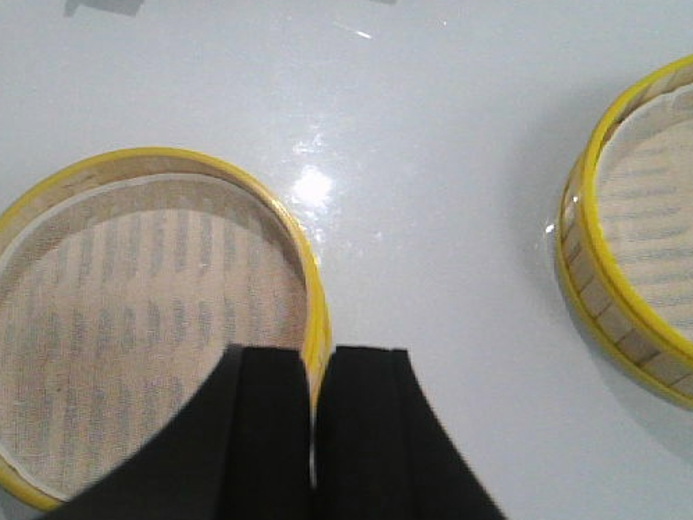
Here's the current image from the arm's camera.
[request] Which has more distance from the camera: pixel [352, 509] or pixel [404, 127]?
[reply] pixel [404, 127]
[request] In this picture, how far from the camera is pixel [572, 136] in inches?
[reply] 19.3 inches
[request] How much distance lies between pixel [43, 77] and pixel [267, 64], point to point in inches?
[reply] 7.2 inches
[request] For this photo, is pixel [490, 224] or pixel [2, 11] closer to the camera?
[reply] pixel [490, 224]
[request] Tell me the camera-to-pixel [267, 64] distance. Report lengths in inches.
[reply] 20.9 inches
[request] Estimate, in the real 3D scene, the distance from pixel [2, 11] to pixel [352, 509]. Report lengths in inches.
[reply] 24.2 inches
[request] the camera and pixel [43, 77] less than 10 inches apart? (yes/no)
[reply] no
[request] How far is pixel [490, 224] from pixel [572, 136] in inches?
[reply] 3.6 inches
